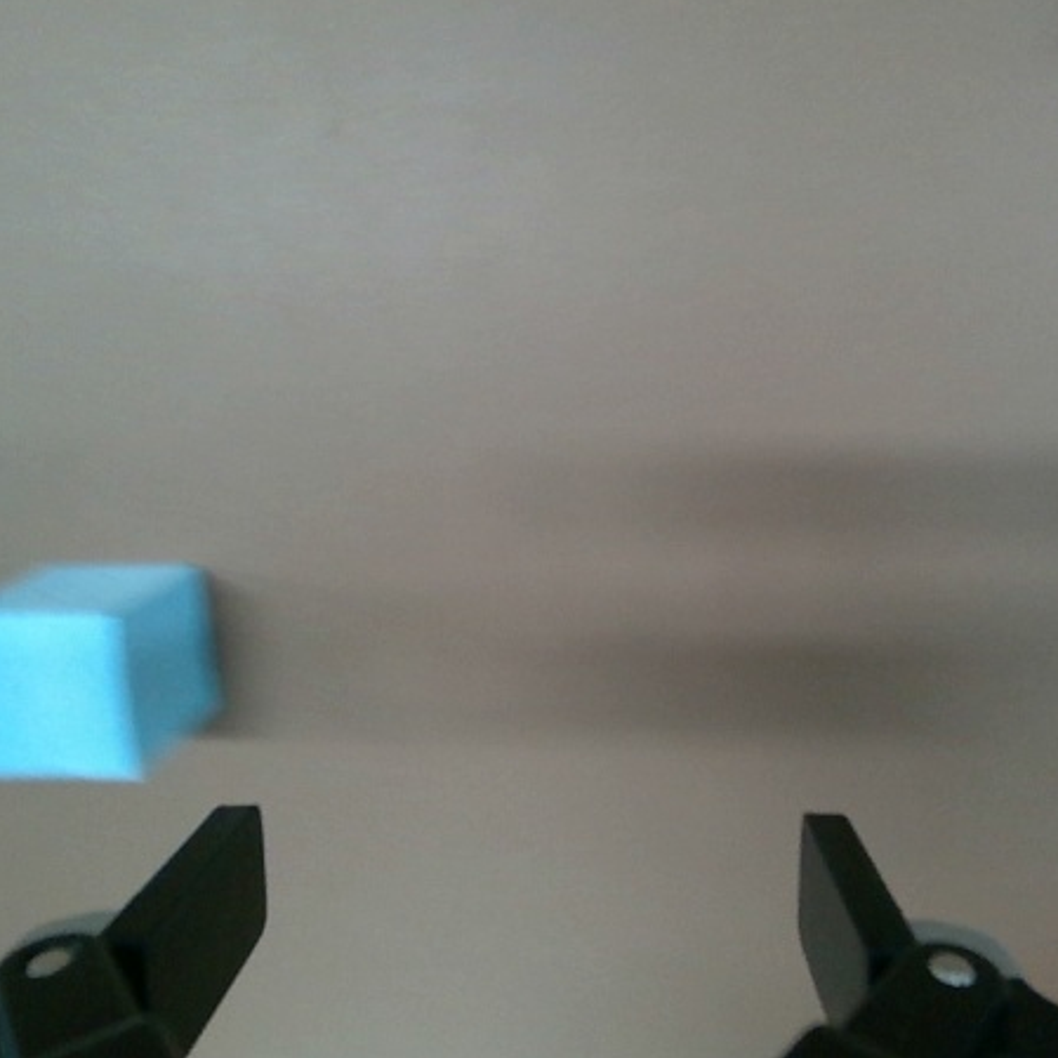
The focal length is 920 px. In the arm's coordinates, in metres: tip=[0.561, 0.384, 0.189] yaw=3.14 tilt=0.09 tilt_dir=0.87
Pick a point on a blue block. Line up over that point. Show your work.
Blue block: at (78, 665)
Where the gripper would land: (595, 562)
Error right in the picture ≈ -0.173 m
Error up in the picture ≈ -0.022 m
Picture right, in the arm's axes = (cos(yaw), sin(yaw)) = (cos(3.14), sin(3.14)) = (-1.000, 0.002)
Picture up, in the arm's axes = (-sin(yaw), cos(yaw)) = (-0.002, -1.000)
Move = error right × picture right + error up × picture up = -0.173 × (-1.000, 0.002) + (-0.022) × (-0.002, -1.000) = (0.173, 0.022) m
Goal = tip + move = (0.561, 0.384) + (0.173, 0.022) = (0.734, 0.406) m
Distance to move = √(0.173² + 0.022²) = 0.174 m
Lined up to begin with (within 0.02 m)? 0.174 ≥ 0.02, so no
